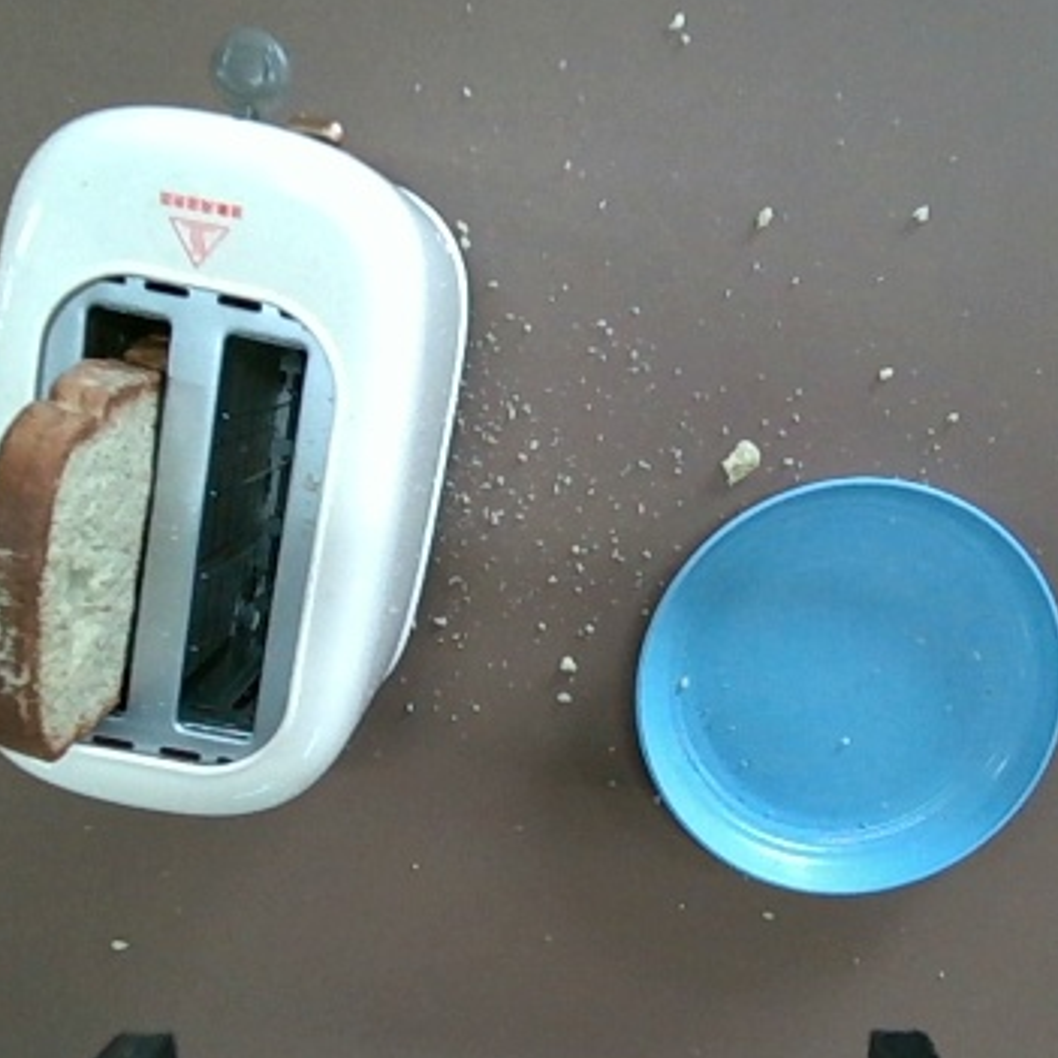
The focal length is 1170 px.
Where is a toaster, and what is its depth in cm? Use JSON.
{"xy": [305, 293], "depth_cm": 34.5}
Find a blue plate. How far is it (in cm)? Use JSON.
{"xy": [854, 655], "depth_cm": 54.4}
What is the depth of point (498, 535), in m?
0.53
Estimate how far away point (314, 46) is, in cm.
47.7
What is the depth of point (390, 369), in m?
0.35
